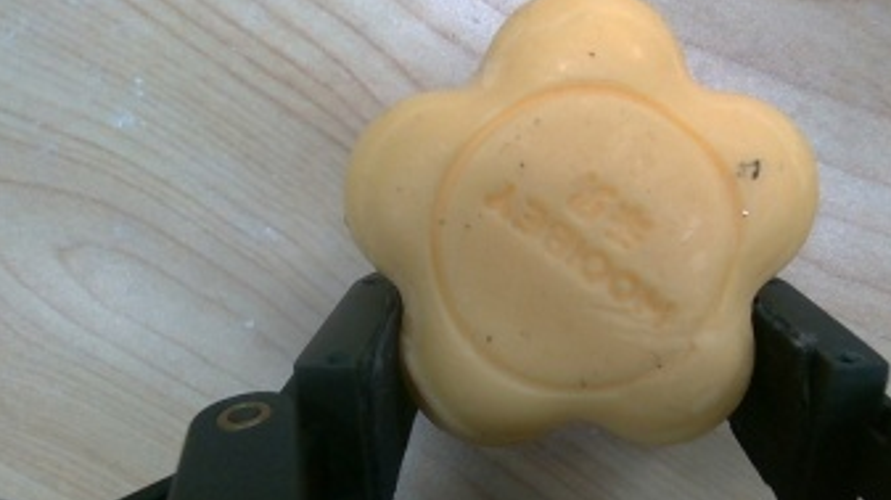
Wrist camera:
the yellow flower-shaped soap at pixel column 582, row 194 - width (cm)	6
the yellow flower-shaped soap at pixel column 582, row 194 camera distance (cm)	6
